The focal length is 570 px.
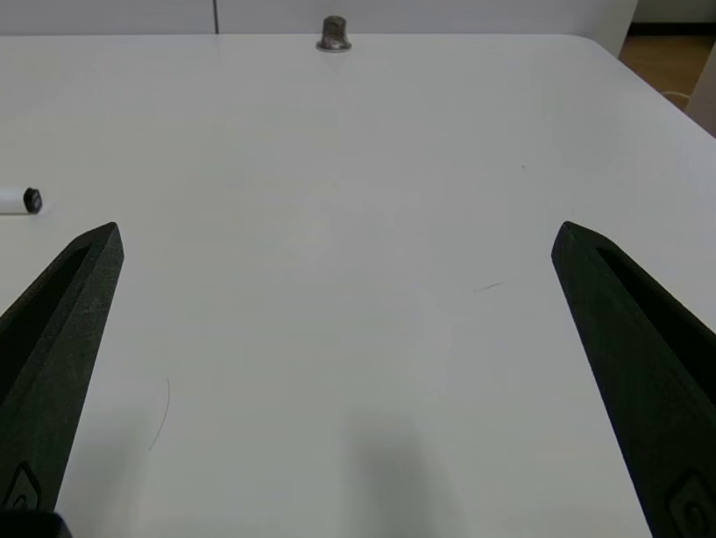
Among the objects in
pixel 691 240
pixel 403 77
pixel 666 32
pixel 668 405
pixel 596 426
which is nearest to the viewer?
pixel 668 405

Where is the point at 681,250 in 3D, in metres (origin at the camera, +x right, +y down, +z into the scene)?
(0.183, -0.010, 0.350)

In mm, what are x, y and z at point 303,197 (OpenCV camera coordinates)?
(-36, -46, 369)

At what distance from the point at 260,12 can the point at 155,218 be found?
1.170 feet

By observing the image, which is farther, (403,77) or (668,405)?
(403,77)

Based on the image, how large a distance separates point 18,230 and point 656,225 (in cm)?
38.6

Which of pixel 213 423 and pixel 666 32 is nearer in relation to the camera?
pixel 213 423

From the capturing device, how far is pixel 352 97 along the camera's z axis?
1.624 ft

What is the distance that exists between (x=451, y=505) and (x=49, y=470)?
0.526ft

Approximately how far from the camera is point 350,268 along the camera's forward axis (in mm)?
316

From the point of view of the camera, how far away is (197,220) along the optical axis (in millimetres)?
340

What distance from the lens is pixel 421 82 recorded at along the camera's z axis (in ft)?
1.722

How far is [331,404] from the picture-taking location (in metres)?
0.243

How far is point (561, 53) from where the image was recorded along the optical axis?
60.2cm

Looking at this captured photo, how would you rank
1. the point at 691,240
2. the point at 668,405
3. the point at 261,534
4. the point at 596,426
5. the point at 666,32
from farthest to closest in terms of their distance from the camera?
the point at 666,32, the point at 691,240, the point at 596,426, the point at 261,534, the point at 668,405

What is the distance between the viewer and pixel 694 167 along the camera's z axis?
1.409ft

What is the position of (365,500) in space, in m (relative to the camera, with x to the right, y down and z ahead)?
(0.002, 0.085, 0.210)

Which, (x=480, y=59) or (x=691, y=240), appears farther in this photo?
(x=480, y=59)

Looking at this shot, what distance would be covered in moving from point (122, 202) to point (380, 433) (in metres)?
0.226

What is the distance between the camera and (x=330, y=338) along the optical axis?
27.4 cm

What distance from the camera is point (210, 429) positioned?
0.228m

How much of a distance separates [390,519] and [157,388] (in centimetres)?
11.1

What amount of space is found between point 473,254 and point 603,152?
174 mm
